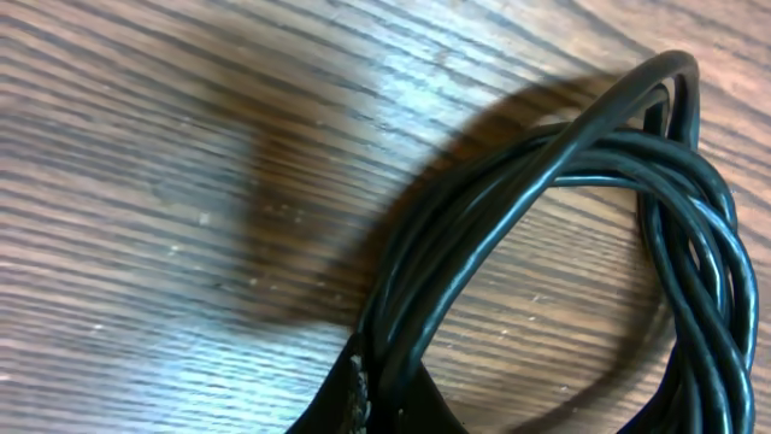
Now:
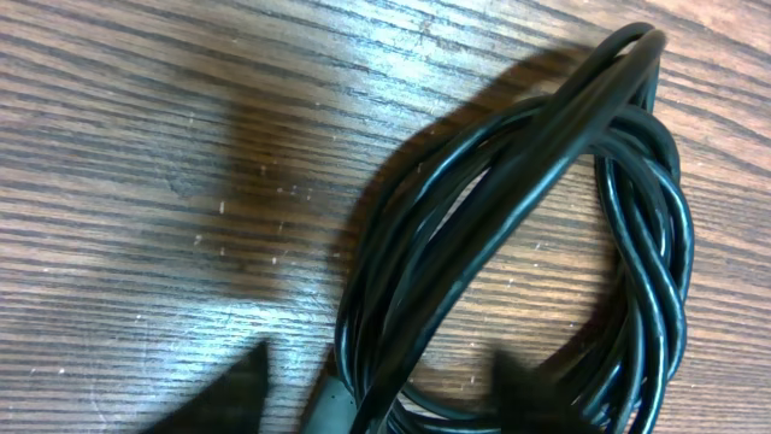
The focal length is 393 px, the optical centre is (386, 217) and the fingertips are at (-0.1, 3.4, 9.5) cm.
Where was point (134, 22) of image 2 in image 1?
[139, 18]
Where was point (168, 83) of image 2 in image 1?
[166, 84]
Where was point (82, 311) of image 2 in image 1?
[35, 314]
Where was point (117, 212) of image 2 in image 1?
[92, 212]
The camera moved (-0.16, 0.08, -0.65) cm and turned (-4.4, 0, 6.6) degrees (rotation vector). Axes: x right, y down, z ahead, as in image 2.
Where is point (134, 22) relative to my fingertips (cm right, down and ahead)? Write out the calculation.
Same point in image 1: (139, 18)
Lens distortion: small
Corrected for the turn = (139, 18) rotated by (4.4, 0, -6.6) degrees = (105, 10)
Shift in x = 105 - 134 = -29 px
Pixels from centre = 105 - 386 = -281 px
Depth = (focal length · move right - pixels from centre · move ahead) / shift = (393 · (-0.16) - (-281) · (-0.65)) / (-29) = (-62.88 - 182.65) / (-29) = -245.53 / (-29) = 8.5 cm
Right of the camera = (x - centre x) · depth / focal length = (134 - 386) · 8.5 / 393 = -5.5 cm
Down from the camera = (y - centre y) · depth / focal length = (22 - 217) · 8.5 / 393 = -4.2 cm
Offset = (right, down, depth) - fingertips = (-5.5, -4.2, 8.5) - (-0.1, 3.4, 9.5) = (-5.4, -7.6, -1.0) cm
Between the fingers? no
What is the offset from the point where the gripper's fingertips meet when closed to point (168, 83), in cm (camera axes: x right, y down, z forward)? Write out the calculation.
Same point in image 1: (166, 84)
Lens distortion: small
Corrected for the turn = (166, 84) rotated by (4.4, 0, -6.6) degrees = (144, 77)
Shift in x = 144 - 168 = -24 px
Pixels from centre = 144 - 386 = -242 px
Depth = (focal length · move right - pixels from centre · move ahead) / shift = (393 · (-0.16) - (-242) · (-0.65)) / (-24) = (-62.88 - 157.3) / (-24) = -220.18 / (-24) = 9.2 cm
Right of the camera = (x - centre x) · depth / focal length = (168 - 386) · 9.2 / 393 = -5.1 cm
Down from the camera = (y - centre y) · depth / focal length = (83 - 217) · 9.2 / 393 = -3.1 cm
Offset = (right, down, depth) - fingertips = (-5.1, -3.1, 9.2) - (-0.1, 3.4, 9.5) = (-5.0, -6.5, -0.3) cm
Between the fingers? no
